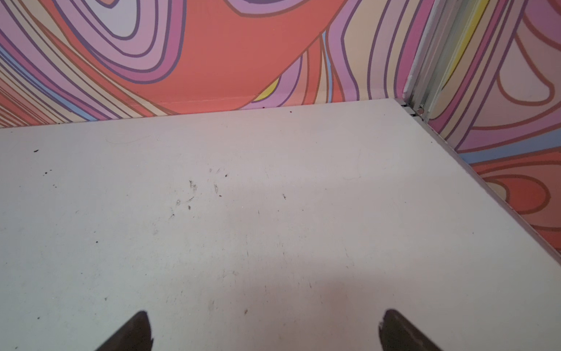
Depth to pixel (158, 268), please. ~193 mm
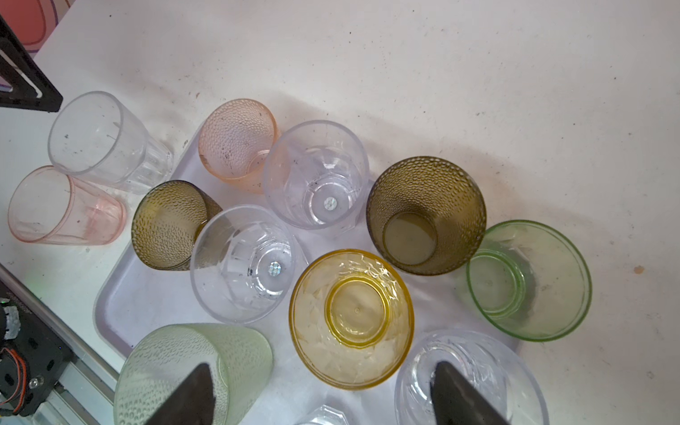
Depth to pixel (564, 333), please. ~198 mm
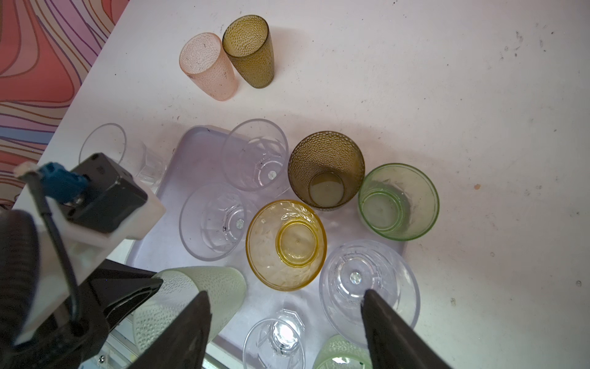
Depth to pixel (485, 195), please. ~260 mm
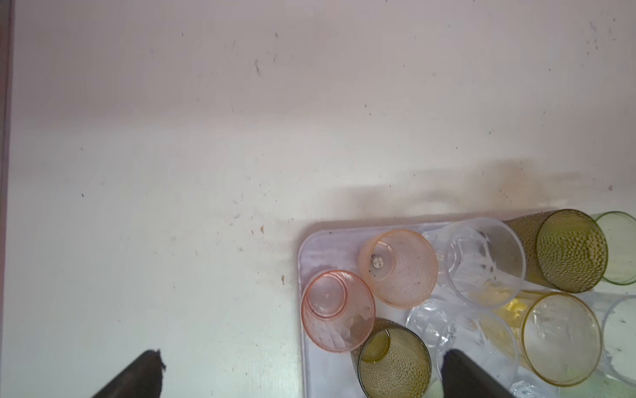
Depth to pixel (140, 103), please. ~358 mm
